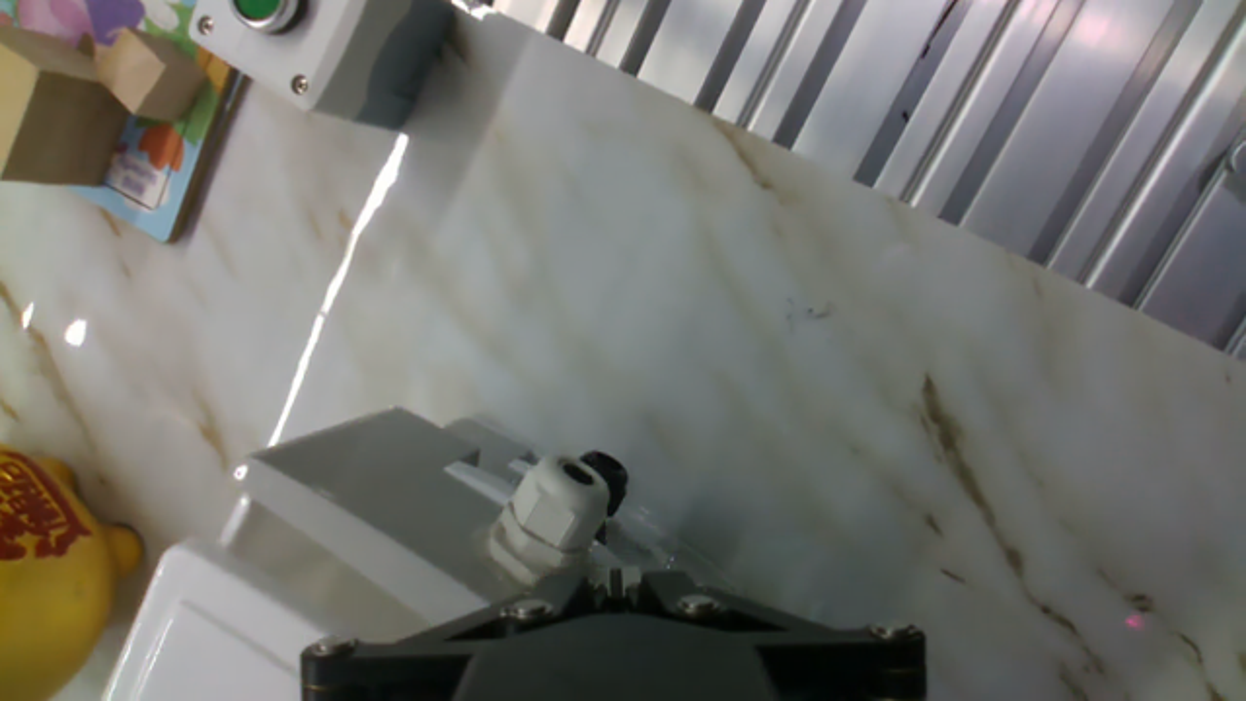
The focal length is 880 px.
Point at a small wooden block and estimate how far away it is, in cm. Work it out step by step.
Pixel: (152, 76)
Edge pixels: (127, 105), (175, 45)
Size in pixels = sqrt((175 - 127)^2 + (105 - 45)^2) = 77 px
Actual size ≈ 3.8 cm
Distance = focal length * actual size / size in pixels = 880 * 3.8 / 77 = 43.4 cm
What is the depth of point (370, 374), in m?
0.455
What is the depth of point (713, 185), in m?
0.402
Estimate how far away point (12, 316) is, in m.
0.508
